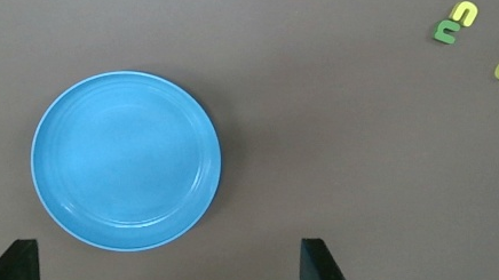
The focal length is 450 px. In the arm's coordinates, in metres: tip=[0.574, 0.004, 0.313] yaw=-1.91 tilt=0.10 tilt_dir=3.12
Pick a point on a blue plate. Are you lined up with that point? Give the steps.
Blue plate: pixel (125, 156)
Where the gripper would land: (180, 89)
Offset right in the picture ~ -0.062 m
Offset up in the picture ~ -0.074 m
Picture right, in the arm's axes = (cos(yaw), sin(yaw)) = (cos(-1.91), sin(-1.91)) = (-0.333, -0.943)
Picture up, in the arm's axes = (-sin(yaw), cos(yaw)) = (0.943, -0.333)
Move = offset right * picture right + offset up * picture up = -0.062 * (-0.333, -0.943) + (-0.074) * (0.943, -0.333) = (-0.049, 0.083) m
Target = tip + move = (0.574, 0.004) + (-0.049, 0.083) = (0.525, 0.087) m
Distance to move = sqrt((-0.049)**2 + 0.083**2) = 0.096 m
Lined up (within 0.02 m)? 0.096 >= 0.02, so no
